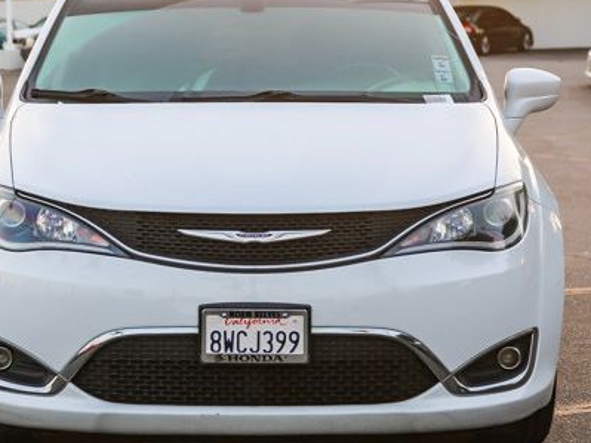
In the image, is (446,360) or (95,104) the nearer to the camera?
(446,360)

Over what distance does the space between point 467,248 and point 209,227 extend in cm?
78

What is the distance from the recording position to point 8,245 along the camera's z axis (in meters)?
4.47

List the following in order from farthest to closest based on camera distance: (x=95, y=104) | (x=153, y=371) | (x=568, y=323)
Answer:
(x=568, y=323) → (x=95, y=104) → (x=153, y=371)

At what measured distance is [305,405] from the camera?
4.39 meters

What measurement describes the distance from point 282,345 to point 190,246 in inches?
15.6

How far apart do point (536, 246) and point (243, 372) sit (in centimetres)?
99

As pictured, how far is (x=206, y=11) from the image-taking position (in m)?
5.96

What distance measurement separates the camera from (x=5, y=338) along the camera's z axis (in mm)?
4424

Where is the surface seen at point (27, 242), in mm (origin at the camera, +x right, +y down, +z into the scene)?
(-813, 63, 4460)

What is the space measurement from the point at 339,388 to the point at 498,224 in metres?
0.71

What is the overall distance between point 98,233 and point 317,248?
2.15 ft

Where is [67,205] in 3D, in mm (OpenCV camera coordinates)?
(-692, -49, 4462)

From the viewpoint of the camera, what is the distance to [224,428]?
437 cm

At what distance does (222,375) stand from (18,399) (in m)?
0.63

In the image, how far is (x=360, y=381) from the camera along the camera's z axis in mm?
4386

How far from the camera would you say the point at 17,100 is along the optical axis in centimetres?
540

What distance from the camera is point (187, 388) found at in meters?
4.36

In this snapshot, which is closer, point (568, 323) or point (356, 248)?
point (356, 248)

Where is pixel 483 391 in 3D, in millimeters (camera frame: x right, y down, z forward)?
(567, 514, 4490)

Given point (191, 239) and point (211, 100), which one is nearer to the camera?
point (191, 239)

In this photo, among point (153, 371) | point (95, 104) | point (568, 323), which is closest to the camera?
point (153, 371)

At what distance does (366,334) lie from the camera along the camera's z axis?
4306 mm
